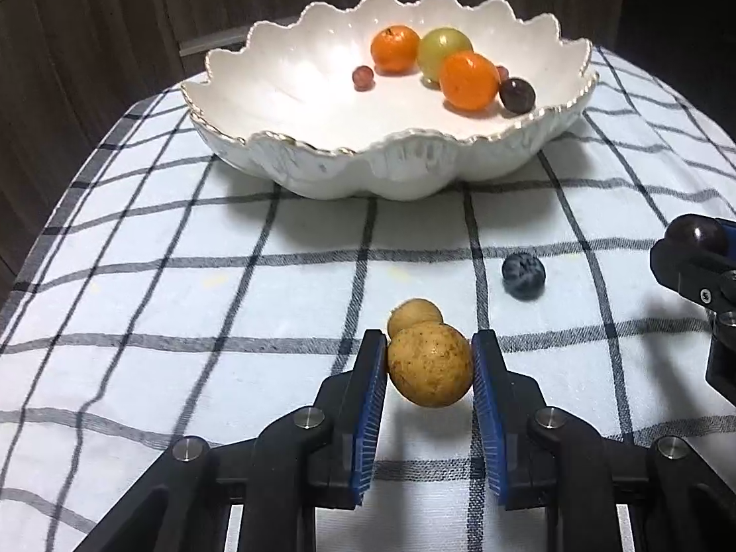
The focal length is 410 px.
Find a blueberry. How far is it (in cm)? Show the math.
Location: (523, 275)
Edge pixels: (523, 252), (523, 301)
Size in pixels = 301 − 252 = 49 px
Real size ≈ 2.3 cm
Distance = focal length × real size / size in pixels = 410 × 2.3 / 49 = 19.2 cm
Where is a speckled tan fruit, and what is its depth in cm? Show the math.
Location: (430, 364)
Edge pixels: (427, 321), (433, 407)
Size in pixels = √((433 − 427)² + (407 − 321)²) = 86 px
Real size ≈ 2.5 cm
Distance = focal length × real size / size in pixels = 410 × 2.5 / 86 = 11.9 cm
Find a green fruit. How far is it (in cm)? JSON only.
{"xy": [445, 48], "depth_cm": 30.1}
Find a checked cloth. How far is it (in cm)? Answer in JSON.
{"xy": [169, 291], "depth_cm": 19.1}
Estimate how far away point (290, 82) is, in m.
0.323
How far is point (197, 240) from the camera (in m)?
0.218
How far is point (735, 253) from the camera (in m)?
0.134
